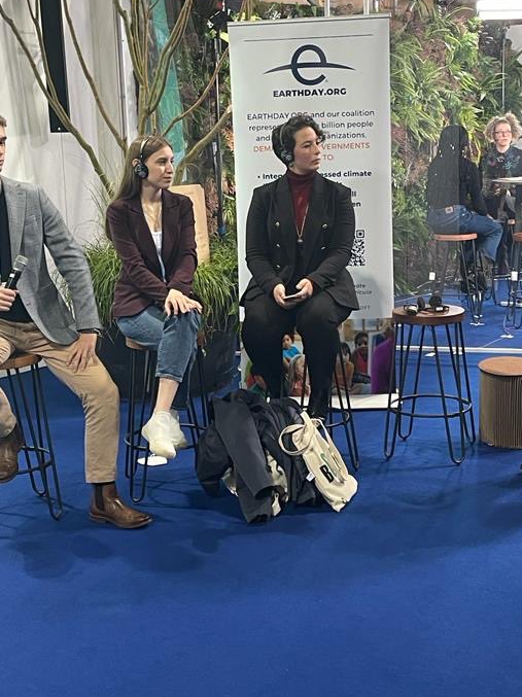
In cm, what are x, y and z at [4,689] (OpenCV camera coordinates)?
(-66, 87, 263)

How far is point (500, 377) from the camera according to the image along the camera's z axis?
4.28 metres

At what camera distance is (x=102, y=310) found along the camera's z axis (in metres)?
5.42

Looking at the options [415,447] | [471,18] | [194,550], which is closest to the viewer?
[194,550]

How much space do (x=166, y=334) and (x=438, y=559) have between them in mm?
1349

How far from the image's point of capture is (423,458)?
4289 mm

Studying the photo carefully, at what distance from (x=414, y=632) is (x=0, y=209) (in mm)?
2034

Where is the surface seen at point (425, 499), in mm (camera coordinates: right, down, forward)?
(626, 574, 3802)

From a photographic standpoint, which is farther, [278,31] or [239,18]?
[239,18]

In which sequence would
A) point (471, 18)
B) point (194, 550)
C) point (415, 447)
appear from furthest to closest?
point (471, 18)
point (415, 447)
point (194, 550)

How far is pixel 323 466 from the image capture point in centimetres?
380

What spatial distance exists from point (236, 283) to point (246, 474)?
83.7 inches

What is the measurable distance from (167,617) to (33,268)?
1365 mm

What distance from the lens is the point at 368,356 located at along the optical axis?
16.6 ft

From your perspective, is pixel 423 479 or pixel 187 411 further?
pixel 187 411

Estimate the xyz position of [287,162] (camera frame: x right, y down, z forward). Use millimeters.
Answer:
(116, -806, 4302)

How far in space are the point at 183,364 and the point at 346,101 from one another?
1643 mm

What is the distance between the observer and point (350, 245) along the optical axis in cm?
426

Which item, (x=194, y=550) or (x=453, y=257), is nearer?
(x=194, y=550)

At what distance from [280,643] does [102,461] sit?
3.64ft

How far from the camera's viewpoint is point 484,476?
4.03m

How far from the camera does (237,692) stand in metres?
2.55

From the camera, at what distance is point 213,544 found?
3.47 meters
